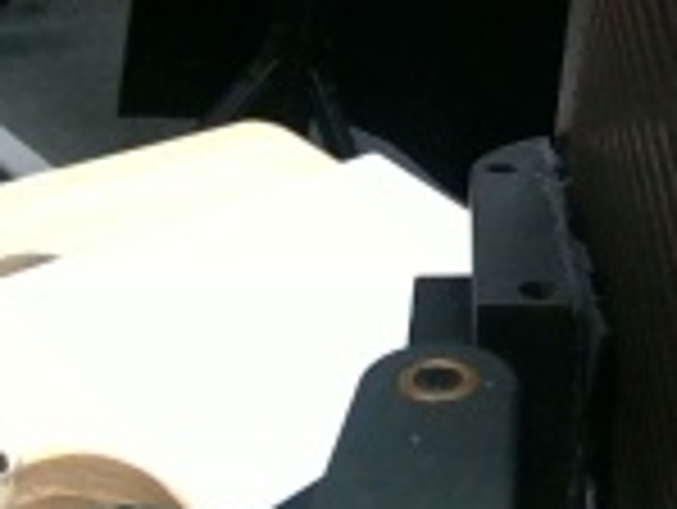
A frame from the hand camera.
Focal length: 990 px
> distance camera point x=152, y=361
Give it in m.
0.467
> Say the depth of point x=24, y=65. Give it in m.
2.073
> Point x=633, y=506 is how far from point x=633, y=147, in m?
0.029
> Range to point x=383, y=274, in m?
0.562
